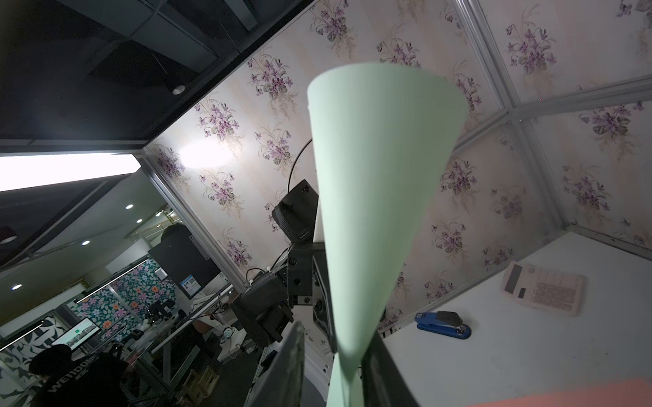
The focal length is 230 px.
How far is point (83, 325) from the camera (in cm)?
260.7
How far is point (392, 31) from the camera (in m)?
0.664
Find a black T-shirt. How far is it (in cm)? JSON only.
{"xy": [85, 385], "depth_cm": 191.8}
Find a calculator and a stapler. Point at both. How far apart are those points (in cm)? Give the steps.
Calculator: pixel (542, 289), depth ~ 58.2 cm
Stapler: pixel (442, 323), depth ~ 64.8 cm
Gap in the image plane ~ 24.8 cm
Depth gap = 64.8 - 58.2 = 6.6 cm
Straight-line distance = sqrt(gap in the image plane**2 + depth gap**2) = sqrt(24.8**2 + 6.6**2) = 25.7 cm
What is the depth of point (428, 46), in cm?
67.0
